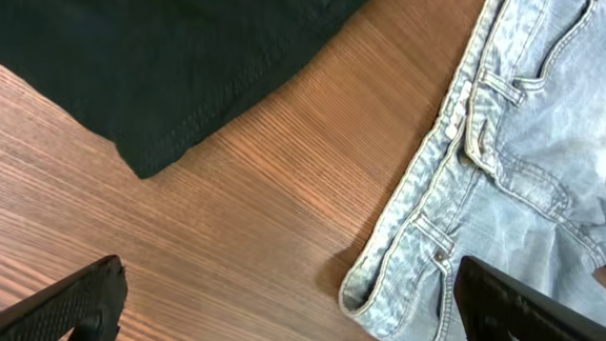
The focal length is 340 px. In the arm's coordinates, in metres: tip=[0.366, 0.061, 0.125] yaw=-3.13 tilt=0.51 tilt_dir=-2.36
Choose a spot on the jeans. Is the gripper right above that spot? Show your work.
Jeans: at (510, 195)
Going straight down, the gripper lands at: (213, 181)
Offset right in the image: about 0.266 m
Offset up in the image: about -0.027 m
Image right, in the arm's axes = (cos(yaw), sin(yaw)) = (cos(-3.13), sin(-3.13)) = (-1.000, -0.012)
Image up, in the arm's axes = (-sin(yaw), cos(yaw)) = (0.012, -1.000)
Move = offset right * image right + offset up * image up = 0.266 * (-1.000, -0.012) + (-0.027) * (0.012, -1.000) = (-0.266, 0.024) m
Target = tip + move = (0.366, 0.061) + (-0.266, 0.024) = (0.100, 0.085) m
Distance to move = sqrt((-0.266)^2 + 0.024^2) = 0.267 m
Lined up (within 0.02 m)? 0.267 >= 0.02, so no
